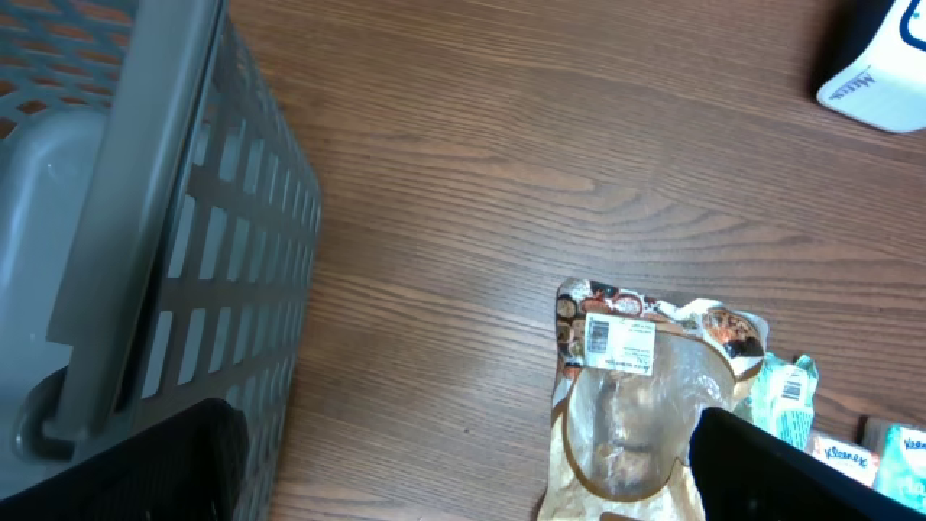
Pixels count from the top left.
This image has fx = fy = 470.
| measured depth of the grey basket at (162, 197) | 10 cm. |
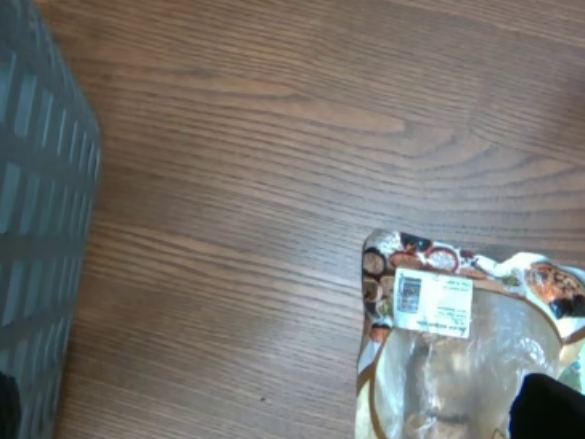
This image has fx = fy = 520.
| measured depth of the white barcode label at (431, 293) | 34 cm. |
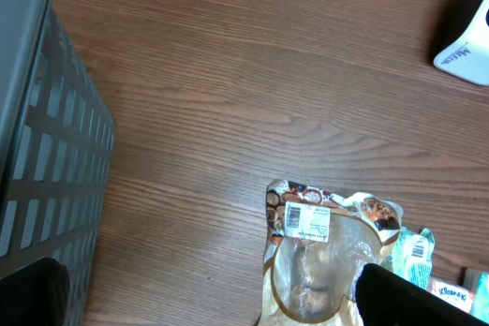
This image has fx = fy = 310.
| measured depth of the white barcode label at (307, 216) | 34 cm. |
